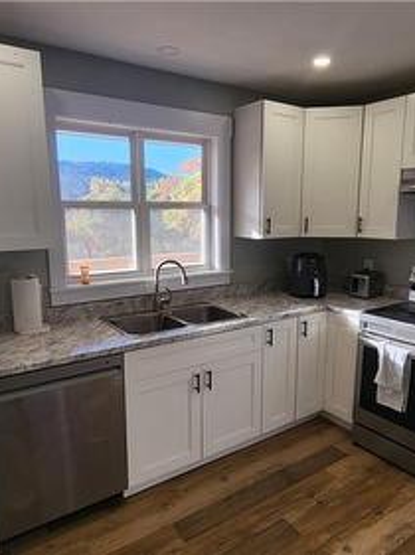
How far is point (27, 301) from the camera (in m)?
2.064
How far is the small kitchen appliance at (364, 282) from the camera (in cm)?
301.3
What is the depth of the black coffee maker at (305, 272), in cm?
298.2
